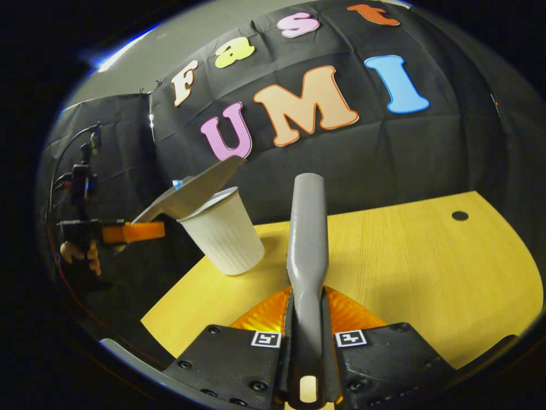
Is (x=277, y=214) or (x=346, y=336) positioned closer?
(x=346, y=336)

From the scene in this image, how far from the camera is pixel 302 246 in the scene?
12.5 cm

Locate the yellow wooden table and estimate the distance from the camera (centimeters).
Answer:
(409,267), 25.7 centimeters

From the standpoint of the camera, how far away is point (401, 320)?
0.172 m

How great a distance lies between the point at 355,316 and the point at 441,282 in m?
0.271

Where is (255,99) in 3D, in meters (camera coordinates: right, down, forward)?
(-0.087, -0.441, 0.575)

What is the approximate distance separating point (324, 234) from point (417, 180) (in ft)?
1.774

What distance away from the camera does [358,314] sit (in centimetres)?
8.1

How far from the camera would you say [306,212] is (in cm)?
14.3

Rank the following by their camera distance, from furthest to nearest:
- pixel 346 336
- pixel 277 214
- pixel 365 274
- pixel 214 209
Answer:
pixel 277 214 > pixel 214 209 > pixel 365 274 > pixel 346 336

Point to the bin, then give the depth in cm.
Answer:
(224,237), 45.0 cm

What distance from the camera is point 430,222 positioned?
333mm

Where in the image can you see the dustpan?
(193, 193)

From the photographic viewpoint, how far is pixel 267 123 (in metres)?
0.599

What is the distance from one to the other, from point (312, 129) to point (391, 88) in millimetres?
313

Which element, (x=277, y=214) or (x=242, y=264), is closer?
(x=242, y=264)

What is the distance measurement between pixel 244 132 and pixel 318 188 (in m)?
0.597

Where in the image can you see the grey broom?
(307, 228)

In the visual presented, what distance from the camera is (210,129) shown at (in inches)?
27.98

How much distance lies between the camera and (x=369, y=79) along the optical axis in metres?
0.378

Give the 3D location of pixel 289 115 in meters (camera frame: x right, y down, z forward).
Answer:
(0.041, -0.345, 0.552)
